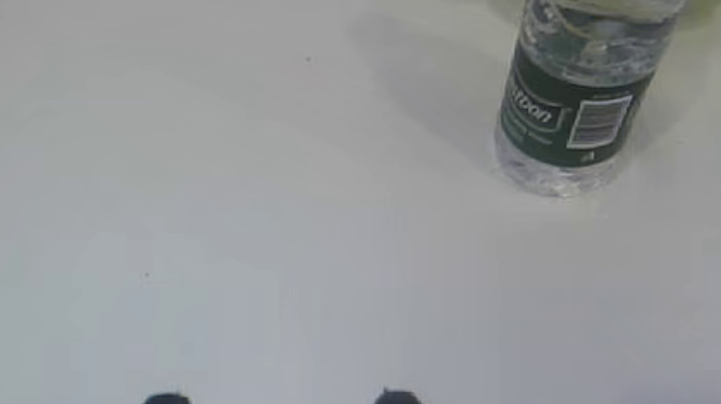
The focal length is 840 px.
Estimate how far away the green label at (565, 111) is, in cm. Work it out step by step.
Actual size ≈ 5.4 cm
Edges: (504, 97), (628, 127)
Size in the image = √((628 - 504)² + (127 - 97)²) = 128 px
Distance = focal length × actual size / size in the image = 840 × 5.4 / 128 = 35.4 cm
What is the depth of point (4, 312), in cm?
39.8
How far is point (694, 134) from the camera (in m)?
0.425
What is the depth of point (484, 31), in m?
0.475
